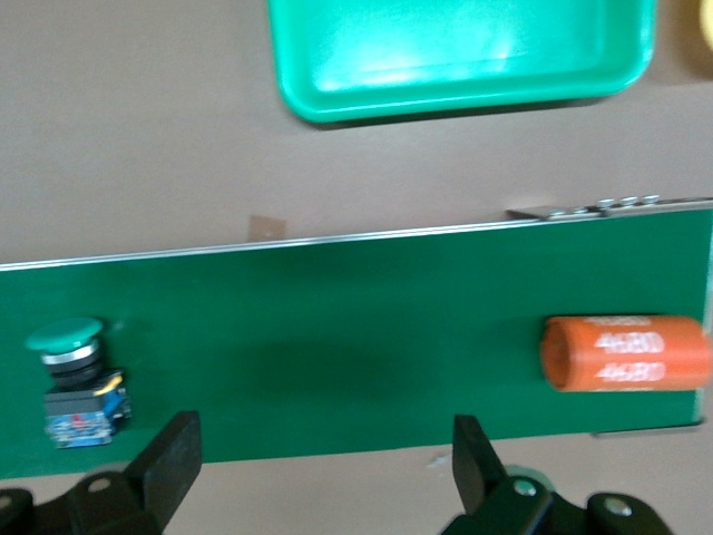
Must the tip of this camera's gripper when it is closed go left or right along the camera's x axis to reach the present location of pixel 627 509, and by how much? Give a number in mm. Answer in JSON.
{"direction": "right", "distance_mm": 70}

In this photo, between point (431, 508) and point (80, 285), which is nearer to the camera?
point (80, 285)

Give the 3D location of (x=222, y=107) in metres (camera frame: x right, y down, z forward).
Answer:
(-0.102, -0.120, 0.318)

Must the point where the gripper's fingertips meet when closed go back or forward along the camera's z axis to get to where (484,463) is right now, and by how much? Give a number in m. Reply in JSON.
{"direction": "back", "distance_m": 0.046}

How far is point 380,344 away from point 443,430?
77 mm

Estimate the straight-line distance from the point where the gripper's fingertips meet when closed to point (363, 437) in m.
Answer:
0.14

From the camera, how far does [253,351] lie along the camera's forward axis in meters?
0.28

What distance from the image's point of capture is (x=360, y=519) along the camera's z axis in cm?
39.7

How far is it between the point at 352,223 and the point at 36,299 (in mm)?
219

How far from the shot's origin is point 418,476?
1.268 feet

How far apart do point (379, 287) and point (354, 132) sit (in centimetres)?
12.5

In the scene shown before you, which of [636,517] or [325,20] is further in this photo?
[325,20]

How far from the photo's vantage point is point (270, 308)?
0.28 m

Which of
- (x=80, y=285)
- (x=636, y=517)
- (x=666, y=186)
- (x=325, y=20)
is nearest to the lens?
(x=636, y=517)

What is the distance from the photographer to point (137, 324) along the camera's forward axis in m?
0.28

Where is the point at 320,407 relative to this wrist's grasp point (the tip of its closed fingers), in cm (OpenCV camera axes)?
(-1.6, 3.3, 12.7)

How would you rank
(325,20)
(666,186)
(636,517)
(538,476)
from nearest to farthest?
(636,517), (325,20), (666,186), (538,476)

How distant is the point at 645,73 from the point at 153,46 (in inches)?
14.13

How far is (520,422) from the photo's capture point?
0.29 meters

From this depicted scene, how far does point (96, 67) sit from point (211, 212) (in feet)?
0.43

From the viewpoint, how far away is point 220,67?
0.31 metres

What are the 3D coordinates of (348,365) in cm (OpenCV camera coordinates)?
(-0.7, 6.3, 28.4)

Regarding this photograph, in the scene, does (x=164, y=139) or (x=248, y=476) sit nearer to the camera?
(x=164, y=139)

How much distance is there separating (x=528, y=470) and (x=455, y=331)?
0.20 m

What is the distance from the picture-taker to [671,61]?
0.31 metres

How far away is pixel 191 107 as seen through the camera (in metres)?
0.32

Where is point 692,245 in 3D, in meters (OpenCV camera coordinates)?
(0.211, -0.015, 0.270)
